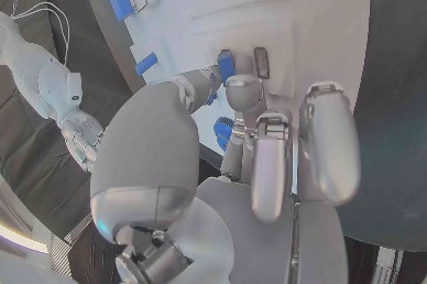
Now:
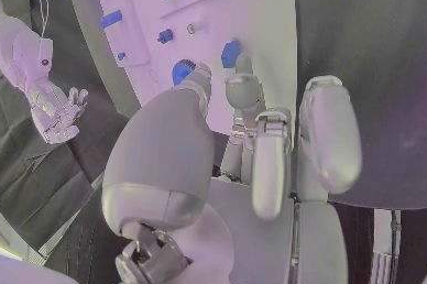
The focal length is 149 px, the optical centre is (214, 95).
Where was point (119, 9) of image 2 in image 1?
[153, 51]
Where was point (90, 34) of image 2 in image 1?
[116, 47]
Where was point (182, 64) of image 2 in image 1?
[227, 125]
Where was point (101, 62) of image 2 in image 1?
[128, 74]
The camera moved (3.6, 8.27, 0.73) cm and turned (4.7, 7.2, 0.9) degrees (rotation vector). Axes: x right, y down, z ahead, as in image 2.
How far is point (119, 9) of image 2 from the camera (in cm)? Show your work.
In image 1: (153, 51)
Lens distortion: too large to triangulate
Estimated depth ≈ 21.3 cm
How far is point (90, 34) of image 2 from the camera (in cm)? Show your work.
In image 1: (116, 47)
Lens distortion: too large to triangulate
Estimated depth ≈ 42.8 cm
